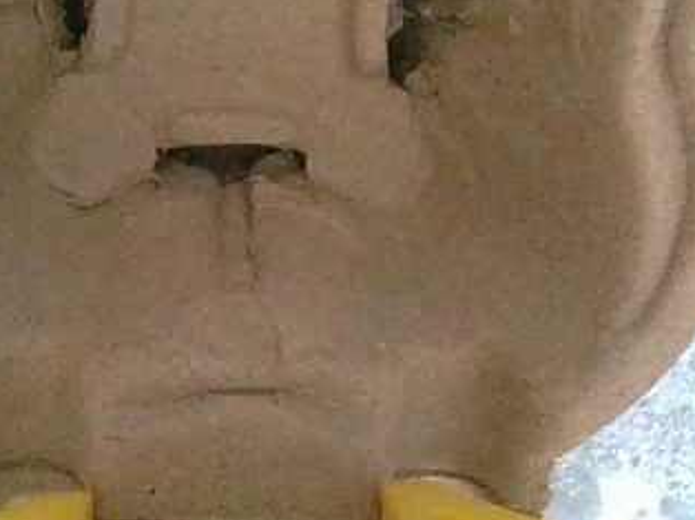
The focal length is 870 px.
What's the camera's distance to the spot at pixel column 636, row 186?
3.6 in
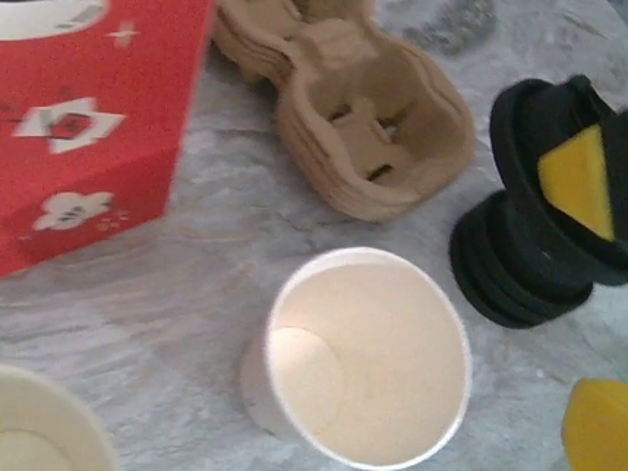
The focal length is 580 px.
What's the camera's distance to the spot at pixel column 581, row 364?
16.0 in
